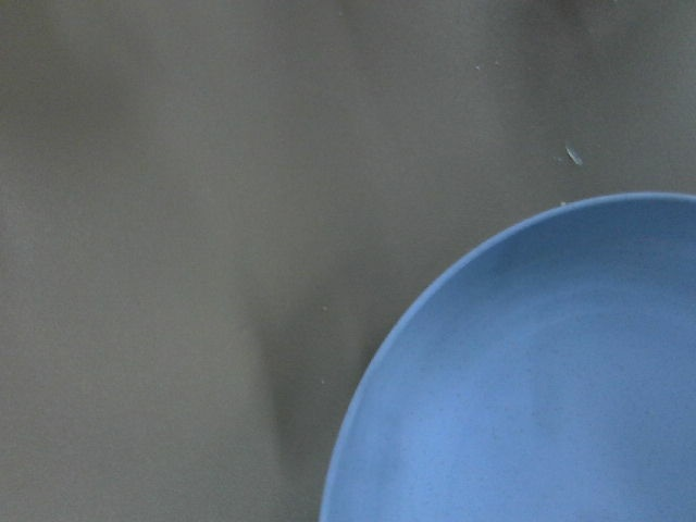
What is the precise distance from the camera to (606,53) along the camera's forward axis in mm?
206

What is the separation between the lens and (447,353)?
0.177 meters

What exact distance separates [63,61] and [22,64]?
0.048 feet

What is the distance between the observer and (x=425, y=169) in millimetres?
193

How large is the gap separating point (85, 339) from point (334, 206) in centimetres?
9.9

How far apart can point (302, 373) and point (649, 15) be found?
20.4 centimetres

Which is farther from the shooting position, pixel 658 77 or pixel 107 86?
pixel 658 77

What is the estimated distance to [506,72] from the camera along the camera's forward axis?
201 millimetres

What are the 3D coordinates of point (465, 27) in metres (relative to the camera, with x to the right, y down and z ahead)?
(0.047, -0.094, 0.202)

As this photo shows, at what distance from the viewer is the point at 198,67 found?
0.190 meters

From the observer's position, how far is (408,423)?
173 millimetres

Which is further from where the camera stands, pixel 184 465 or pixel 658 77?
pixel 658 77

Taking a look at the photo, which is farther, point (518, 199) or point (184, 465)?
point (518, 199)

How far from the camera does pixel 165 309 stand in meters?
0.178

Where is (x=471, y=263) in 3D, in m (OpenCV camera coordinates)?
(0.040, 0.000, 0.166)

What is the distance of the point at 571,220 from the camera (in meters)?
0.172

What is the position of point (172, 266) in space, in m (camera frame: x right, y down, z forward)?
(-0.063, 0.001, 0.180)

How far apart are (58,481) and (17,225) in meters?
0.089

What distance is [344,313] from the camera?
18.4cm

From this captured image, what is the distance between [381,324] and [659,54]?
161 millimetres

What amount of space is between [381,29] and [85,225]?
13.3cm
